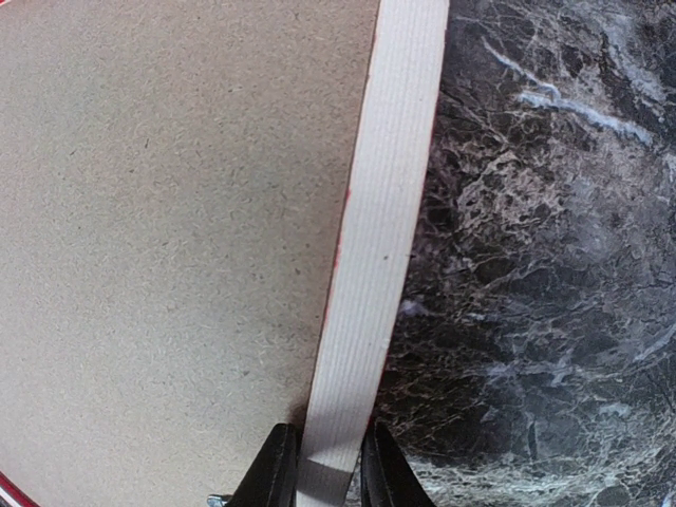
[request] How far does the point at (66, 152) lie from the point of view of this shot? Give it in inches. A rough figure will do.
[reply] 4 inches.
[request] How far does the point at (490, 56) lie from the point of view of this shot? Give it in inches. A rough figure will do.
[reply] 3 inches.
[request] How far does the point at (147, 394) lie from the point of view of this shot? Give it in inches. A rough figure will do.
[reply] 4 inches.
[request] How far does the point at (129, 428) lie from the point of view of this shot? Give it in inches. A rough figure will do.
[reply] 4 inches.
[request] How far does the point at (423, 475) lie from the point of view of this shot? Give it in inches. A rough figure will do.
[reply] 4 inches.
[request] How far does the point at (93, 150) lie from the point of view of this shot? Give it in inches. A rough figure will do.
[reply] 4 inches.
